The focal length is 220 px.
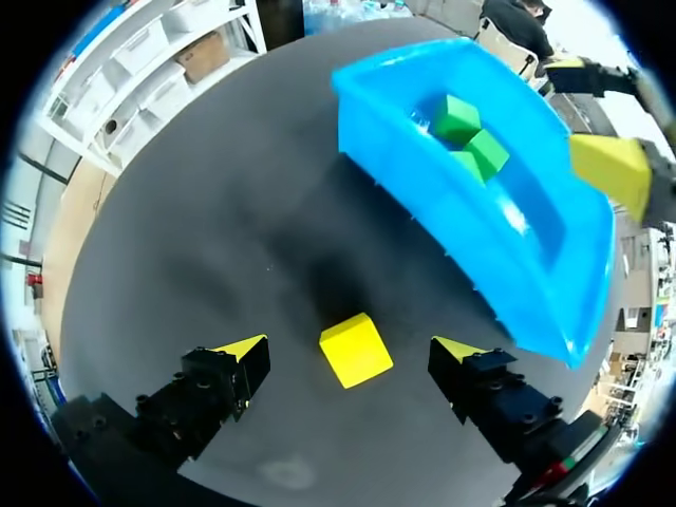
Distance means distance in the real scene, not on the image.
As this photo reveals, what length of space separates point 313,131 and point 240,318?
15.1 cm

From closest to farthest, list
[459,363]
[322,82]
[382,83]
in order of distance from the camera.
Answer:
[459,363] < [382,83] < [322,82]

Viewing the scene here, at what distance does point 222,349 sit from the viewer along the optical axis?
7.8 cm

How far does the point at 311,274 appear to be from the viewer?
14.2cm

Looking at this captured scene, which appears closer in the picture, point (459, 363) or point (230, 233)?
point (459, 363)

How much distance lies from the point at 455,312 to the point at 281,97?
234 mm

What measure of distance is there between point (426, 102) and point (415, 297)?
168mm

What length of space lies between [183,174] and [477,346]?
0.925 feet

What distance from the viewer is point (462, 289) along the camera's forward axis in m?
0.15

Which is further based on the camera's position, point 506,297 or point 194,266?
point 194,266

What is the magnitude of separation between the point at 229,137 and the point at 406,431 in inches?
11.03

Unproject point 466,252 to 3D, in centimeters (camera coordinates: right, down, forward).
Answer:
(7.2, -0.3, 12.3)

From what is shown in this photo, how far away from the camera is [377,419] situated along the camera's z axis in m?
0.13

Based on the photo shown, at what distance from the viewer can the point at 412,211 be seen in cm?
14.3

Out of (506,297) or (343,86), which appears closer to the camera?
(343,86)

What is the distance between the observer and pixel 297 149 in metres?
0.15

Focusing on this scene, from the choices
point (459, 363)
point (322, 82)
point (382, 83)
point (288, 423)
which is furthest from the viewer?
point (322, 82)

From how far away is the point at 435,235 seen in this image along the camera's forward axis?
141mm

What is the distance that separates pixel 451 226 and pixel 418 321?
67 millimetres

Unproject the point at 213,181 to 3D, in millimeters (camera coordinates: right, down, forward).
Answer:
(-106, -61, 145)

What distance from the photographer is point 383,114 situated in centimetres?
8.4

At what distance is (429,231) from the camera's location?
14.7 cm

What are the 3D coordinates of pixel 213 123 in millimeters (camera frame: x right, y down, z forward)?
(-126, -127, 152)
